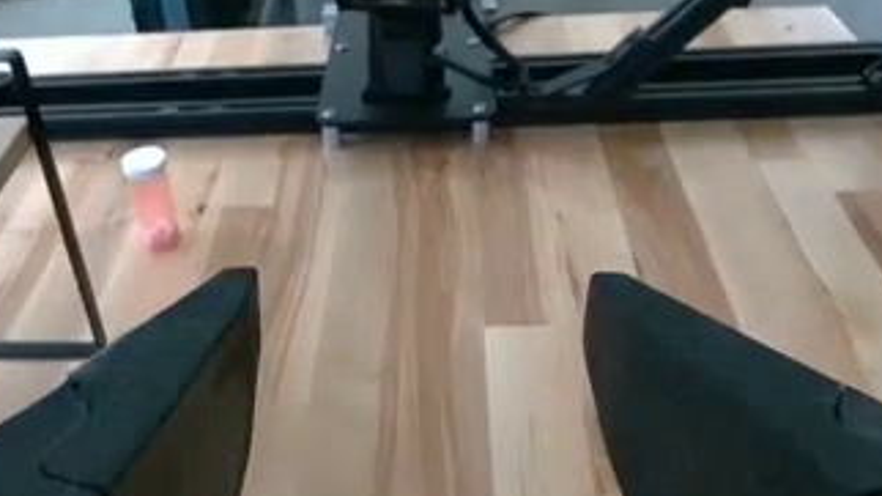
(1) Would the hand remain short of the pink bottle seen at column 149, row 195 following a 20 centimetres forward move along its axis?
Solution: yes
(2) How far apart sideways are the gripper tips and the pink bottle seen at column 149, row 195, and in what direction in cm?
Solution: 13.9 centimetres left
